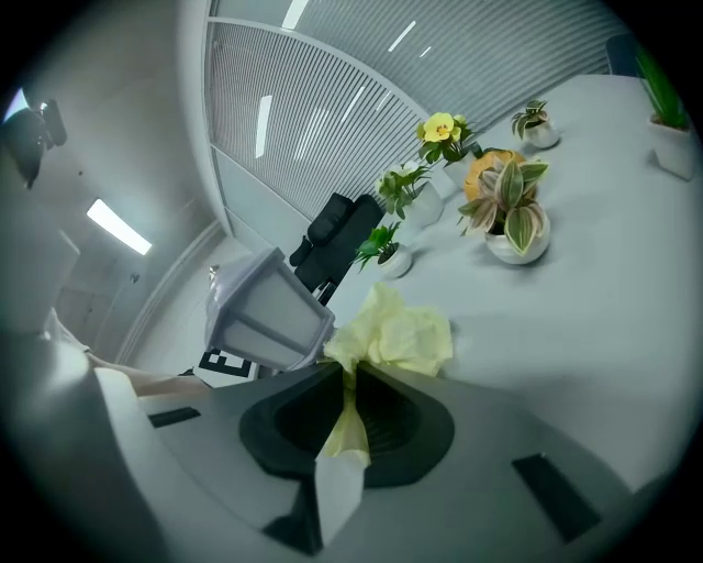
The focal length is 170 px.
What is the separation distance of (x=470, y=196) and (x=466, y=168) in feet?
0.355

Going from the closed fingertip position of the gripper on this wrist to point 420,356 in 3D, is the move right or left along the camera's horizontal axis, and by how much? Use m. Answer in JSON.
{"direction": "right", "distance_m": 0.062}

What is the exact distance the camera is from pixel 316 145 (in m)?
0.782

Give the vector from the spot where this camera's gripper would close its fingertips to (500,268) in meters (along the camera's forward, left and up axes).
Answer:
(0.030, -0.165, 0.064)

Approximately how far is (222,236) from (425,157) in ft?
13.146

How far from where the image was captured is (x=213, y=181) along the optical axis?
5.276 ft

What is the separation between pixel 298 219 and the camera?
1464mm

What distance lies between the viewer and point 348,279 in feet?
1.848

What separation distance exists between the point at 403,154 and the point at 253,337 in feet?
2.848

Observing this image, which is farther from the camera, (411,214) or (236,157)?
(236,157)

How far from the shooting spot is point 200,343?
8.171 feet

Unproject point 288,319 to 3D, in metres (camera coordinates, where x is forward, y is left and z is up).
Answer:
(0.087, 0.033, -0.022)

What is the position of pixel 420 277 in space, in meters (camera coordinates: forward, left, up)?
(0.245, -0.111, 0.002)

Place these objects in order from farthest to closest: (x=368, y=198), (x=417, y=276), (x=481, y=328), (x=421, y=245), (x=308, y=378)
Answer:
(x=368, y=198) > (x=421, y=245) > (x=417, y=276) > (x=481, y=328) > (x=308, y=378)

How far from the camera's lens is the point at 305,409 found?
65mm

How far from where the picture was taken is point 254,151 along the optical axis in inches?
39.15

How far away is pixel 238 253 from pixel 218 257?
456 mm

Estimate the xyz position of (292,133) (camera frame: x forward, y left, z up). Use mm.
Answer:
(766, 328, 859)

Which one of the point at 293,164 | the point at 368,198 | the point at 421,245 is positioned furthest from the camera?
the point at 293,164

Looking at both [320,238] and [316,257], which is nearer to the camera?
[320,238]

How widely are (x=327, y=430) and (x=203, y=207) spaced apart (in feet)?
12.047

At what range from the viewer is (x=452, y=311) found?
0.161m

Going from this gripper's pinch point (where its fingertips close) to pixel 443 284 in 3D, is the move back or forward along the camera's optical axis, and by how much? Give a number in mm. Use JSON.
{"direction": "forward", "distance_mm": 89}

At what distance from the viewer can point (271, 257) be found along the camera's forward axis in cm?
8.4

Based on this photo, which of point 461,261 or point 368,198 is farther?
point 368,198

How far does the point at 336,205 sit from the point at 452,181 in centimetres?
68.1

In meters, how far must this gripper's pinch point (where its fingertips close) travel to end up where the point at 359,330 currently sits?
0.024
